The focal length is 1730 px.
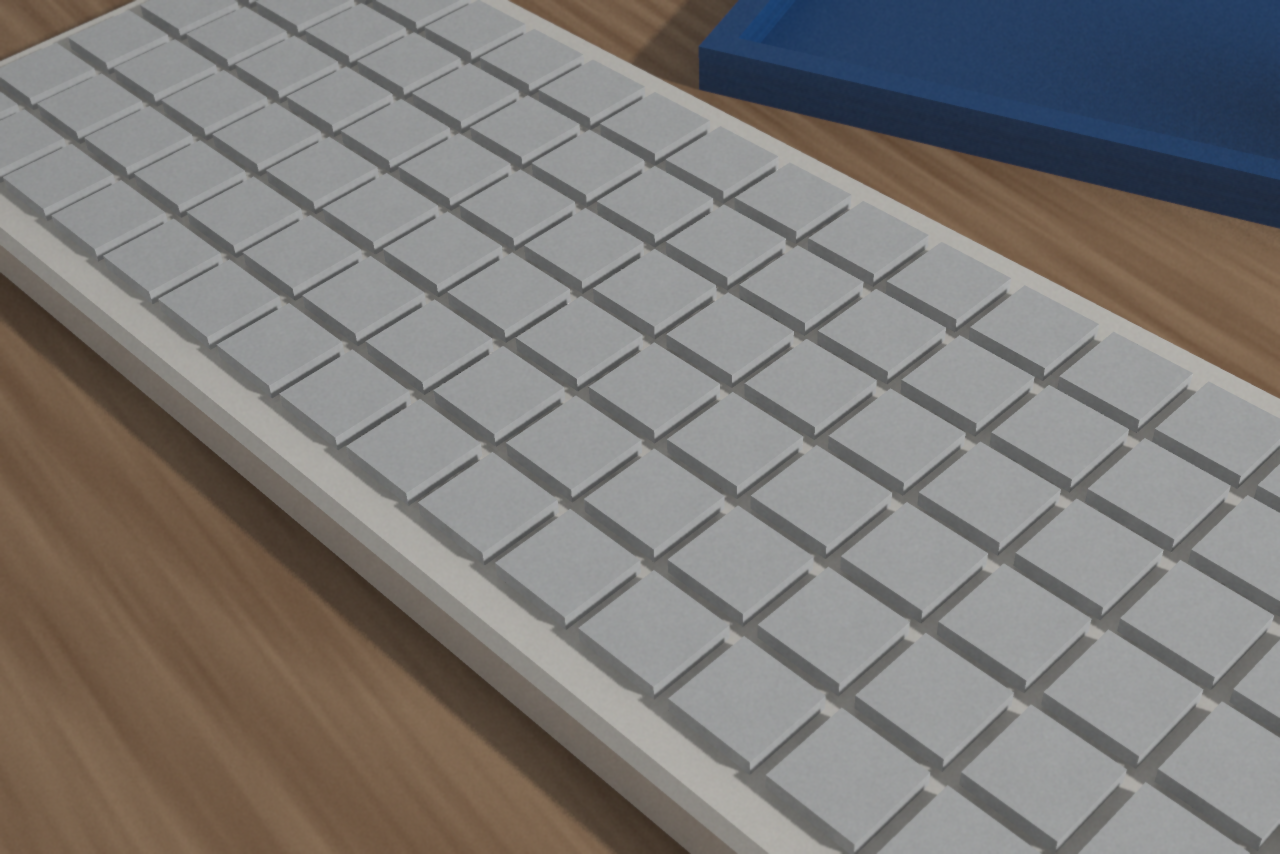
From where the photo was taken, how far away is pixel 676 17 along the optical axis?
41.9cm

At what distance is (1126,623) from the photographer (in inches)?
10.11

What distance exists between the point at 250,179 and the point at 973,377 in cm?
15.0

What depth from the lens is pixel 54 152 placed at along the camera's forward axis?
1.170 feet

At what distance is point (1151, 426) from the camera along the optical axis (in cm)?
29.1

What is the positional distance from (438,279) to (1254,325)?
15.5 cm

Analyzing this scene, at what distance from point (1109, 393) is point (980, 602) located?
53mm

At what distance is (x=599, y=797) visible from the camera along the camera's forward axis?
0.846 feet

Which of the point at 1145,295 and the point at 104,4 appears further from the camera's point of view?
the point at 104,4

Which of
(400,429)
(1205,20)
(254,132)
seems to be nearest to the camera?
(400,429)

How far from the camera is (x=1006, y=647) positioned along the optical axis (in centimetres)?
25.4

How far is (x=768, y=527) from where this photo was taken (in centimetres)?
27.3

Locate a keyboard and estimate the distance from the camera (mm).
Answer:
[675,427], 294 mm

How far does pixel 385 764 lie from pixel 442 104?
15.6cm

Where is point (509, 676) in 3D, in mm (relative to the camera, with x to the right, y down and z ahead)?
(-20, 38, 264)

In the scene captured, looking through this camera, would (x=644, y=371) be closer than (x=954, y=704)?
No

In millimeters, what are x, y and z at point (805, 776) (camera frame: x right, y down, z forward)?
(23, 48, 239)

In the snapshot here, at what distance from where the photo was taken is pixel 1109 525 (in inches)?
10.65
